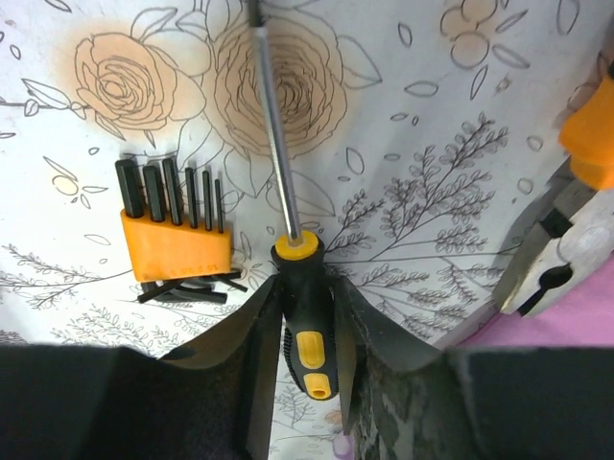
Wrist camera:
### How far from the point at (140, 233) is the point at (368, 439)?
A. 8 in
B. 4 in
B

### Depth of the point at (368, 439) from the viewer?
A. 4 in
B. 2 in
C. 3 in
D. 1 in
C

### Which object, the point at (562, 16) or the point at (164, 268), has more distance to the camera?
A. the point at (164, 268)
B. the point at (562, 16)
A

### What's the distance from my viewpoint to the point at (140, 233)?
A. 10 in
B. 19 in
C. 38 in
D. 5 in
D

### Need the farther of the point at (135, 214) and the point at (66, 309) from the camera.
A. the point at (66, 309)
B. the point at (135, 214)
A

### Roughly how far is the point at (562, 16) from the point at (66, 309) in the actual scene?
A. 8 in
B. 4 in
C. 5 in
D. 3 in
A

### Checking: how far is the point at (592, 221) from my camera right now?
A. 4 in
B. 7 in
A

### what is distance between the point at (135, 214) and the point at (164, 268)
Answer in inches. A rough figure will do.
1 in.

